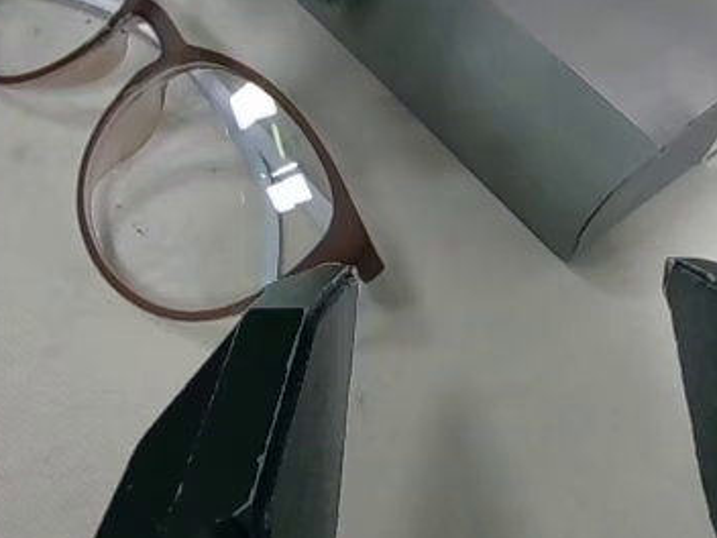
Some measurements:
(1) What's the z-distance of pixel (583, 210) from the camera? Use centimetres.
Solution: 12.8
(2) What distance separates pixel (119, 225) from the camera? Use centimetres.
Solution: 13.9
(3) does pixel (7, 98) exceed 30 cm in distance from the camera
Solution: No.
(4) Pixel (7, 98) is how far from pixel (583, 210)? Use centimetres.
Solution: 10.6
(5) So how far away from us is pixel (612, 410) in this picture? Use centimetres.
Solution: 11.8
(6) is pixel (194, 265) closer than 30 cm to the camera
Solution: Yes.
